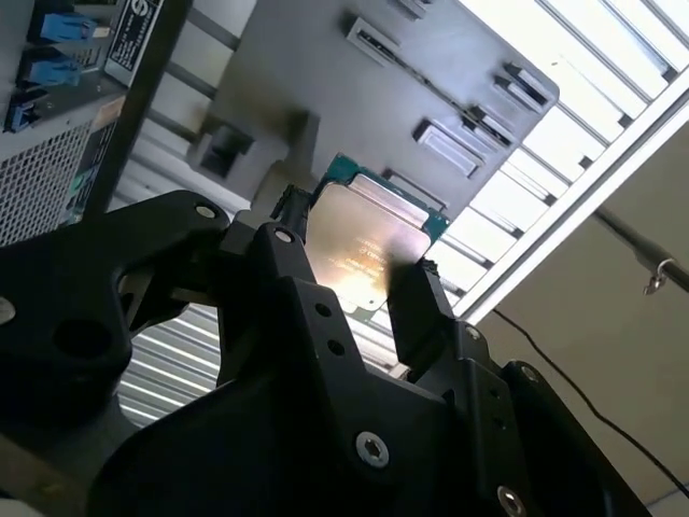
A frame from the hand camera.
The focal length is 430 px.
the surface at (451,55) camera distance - 30.2 centimeters
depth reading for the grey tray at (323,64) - 30.4 centimeters
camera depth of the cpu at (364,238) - 13.9 centimeters
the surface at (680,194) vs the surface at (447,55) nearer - the surface at (447,55)
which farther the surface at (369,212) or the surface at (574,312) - the surface at (574,312)
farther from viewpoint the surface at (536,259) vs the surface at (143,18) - the surface at (536,259)
